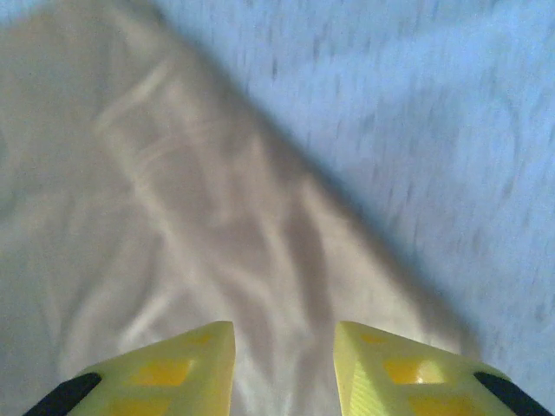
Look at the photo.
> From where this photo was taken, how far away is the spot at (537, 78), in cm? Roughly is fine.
Roughly 12 centimeters
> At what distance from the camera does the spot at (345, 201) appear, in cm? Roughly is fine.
Roughly 15 centimeters
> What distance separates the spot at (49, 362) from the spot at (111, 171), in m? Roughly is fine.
Roughly 0.18 meters
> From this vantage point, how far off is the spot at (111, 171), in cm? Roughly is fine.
Roughly 19 centimeters
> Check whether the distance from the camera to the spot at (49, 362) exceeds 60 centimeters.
Nope
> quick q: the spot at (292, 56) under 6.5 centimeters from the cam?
Nope
